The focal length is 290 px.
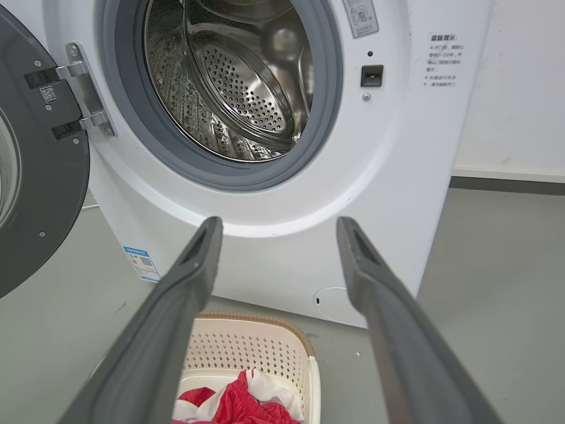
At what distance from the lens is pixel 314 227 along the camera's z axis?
17.40 inches

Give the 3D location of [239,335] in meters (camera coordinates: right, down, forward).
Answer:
(-0.075, 0.210, 0.494)

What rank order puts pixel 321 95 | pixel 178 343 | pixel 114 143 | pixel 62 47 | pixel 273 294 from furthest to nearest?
pixel 273 294 → pixel 114 143 → pixel 62 47 → pixel 321 95 → pixel 178 343

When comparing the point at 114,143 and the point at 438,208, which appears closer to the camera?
the point at 438,208

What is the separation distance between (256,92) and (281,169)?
1.365 feet

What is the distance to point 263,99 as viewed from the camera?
29.63 inches

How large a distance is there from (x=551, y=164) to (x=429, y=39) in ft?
2.787

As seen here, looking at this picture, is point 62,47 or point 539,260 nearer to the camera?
point 62,47

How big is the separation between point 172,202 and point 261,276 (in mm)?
215

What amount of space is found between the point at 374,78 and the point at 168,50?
54.8cm

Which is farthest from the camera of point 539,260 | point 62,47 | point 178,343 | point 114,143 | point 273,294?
point 539,260

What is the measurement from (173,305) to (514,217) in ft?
3.307

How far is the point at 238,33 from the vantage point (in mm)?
683

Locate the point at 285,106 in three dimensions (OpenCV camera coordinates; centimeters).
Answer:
(0.5, -27.2, 75.4)

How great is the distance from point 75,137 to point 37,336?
0.532 m

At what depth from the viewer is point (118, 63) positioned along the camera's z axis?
0.403 metres

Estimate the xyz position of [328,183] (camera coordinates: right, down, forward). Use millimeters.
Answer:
(63, -40, 410)

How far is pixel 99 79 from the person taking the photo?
42.1cm

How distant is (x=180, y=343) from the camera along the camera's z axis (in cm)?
7.3

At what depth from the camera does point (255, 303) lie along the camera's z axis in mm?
625

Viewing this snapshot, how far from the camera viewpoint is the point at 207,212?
0.514 meters

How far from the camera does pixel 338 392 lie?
51.1 centimetres

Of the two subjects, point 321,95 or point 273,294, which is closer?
point 321,95
